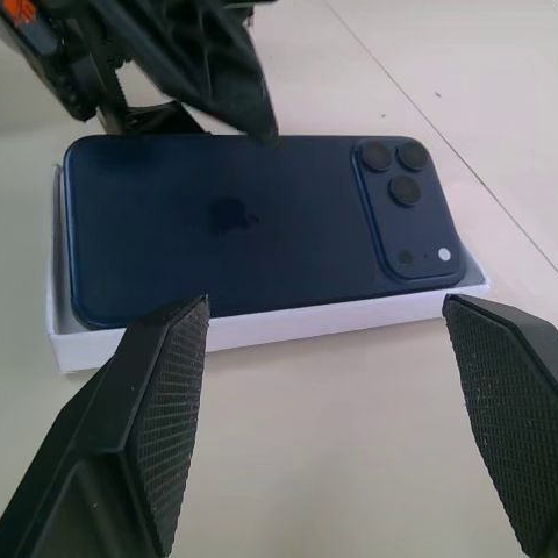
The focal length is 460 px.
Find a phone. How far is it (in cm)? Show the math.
Pixel: (374, 220)
Edge pixels: (68, 235), (447, 203)
Size in the image = sqrt((447 - 68)^2 + (235 - 203)^2) = 380 px
Actual size: about 15.5 cm
Depth = focal length * actual size / size in the image = 460 * 15.5 / 380 = 18.8 cm
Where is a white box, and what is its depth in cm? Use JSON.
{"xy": [81, 349], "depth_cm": 14.6}
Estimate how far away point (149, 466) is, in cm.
6.3
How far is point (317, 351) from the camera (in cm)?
18.4
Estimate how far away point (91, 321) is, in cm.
14.3
